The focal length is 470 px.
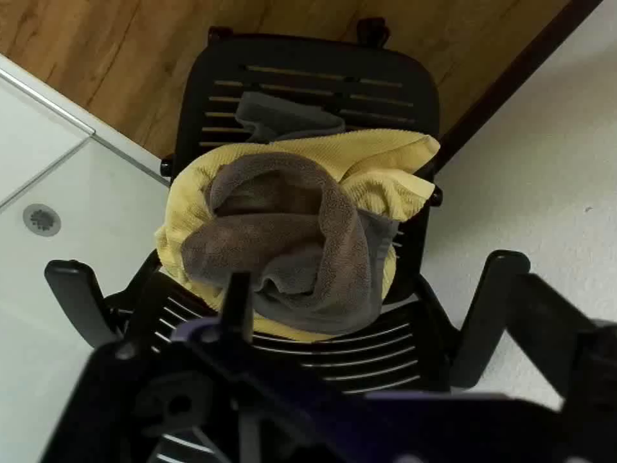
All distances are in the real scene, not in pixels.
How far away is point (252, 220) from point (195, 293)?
217 mm

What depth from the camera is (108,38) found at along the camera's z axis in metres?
1.17

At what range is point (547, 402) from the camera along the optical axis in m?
0.59

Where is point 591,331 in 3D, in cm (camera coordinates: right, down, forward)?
(7.4, 2.6, 12.5)

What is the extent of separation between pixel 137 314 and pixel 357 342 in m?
0.34

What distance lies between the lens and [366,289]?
650mm

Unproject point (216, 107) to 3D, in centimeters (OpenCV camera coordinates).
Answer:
(-15.2, -20.5, 77.7)

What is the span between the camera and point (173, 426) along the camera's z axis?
0.11m

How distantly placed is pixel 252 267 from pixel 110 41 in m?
0.85

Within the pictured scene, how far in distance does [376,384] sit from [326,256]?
7.93 inches

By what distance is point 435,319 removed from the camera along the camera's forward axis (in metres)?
0.71

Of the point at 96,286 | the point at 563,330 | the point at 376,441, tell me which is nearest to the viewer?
the point at 376,441

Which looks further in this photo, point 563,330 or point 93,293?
point 93,293

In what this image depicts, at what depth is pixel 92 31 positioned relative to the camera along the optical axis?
115.5 cm

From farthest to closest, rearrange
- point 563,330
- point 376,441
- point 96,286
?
point 96,286, point 563,330, point 376,441

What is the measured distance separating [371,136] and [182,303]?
40.6 cm

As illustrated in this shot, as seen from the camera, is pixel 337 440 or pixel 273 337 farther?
pixel 273 337

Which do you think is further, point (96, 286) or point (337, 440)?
point (96, 286)

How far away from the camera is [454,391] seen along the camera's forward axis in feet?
2.24

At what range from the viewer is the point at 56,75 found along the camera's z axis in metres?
1.23

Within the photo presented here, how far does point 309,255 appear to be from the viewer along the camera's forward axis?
0.63 metres

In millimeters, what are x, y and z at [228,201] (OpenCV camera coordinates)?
(-115, -43, 676)

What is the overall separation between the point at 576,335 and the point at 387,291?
2.207ft
